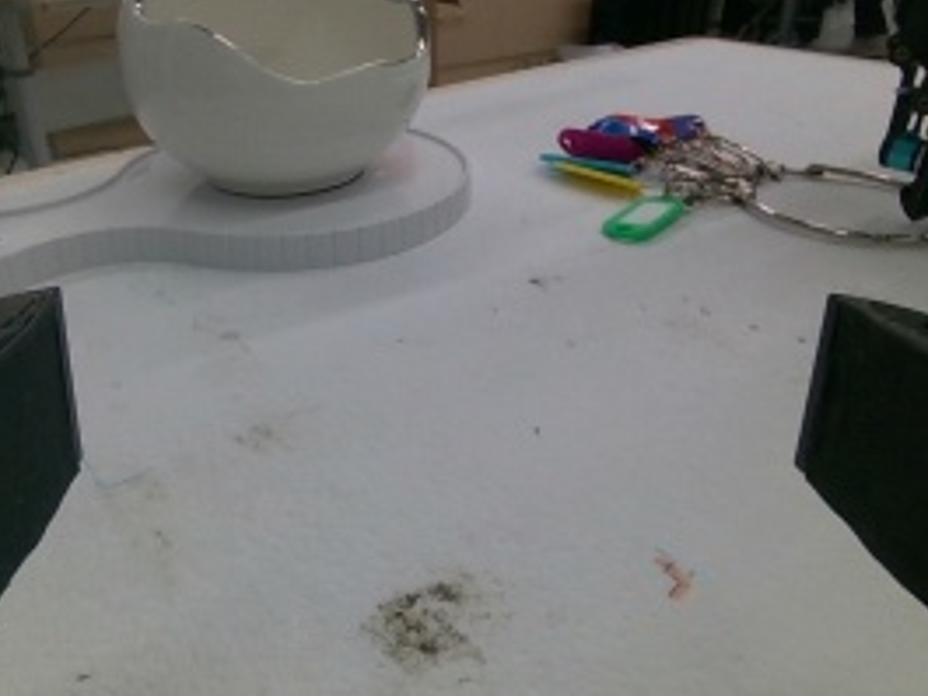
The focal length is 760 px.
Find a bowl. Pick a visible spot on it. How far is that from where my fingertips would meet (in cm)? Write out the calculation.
Where the fingertips would meet: at (425, 330), depth ≈ 11.4 cm
Bowl: at (274, 43), depth ≈ 37.9 cm
Ahead = object depth - fingertip depth = 37.9 - 11.4 = 26.5 cm
Right of the fingertips ≈ -5.3 cm
Down from the fingertips ≈ -12.5 cm
Distance = √(ahead² + right² + down²) = √(26.5² + (-5.3)² + (-12.5)²) = 29.8 cm
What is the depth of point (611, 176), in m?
0.371
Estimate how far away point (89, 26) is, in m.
1.813
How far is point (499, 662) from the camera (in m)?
0.147
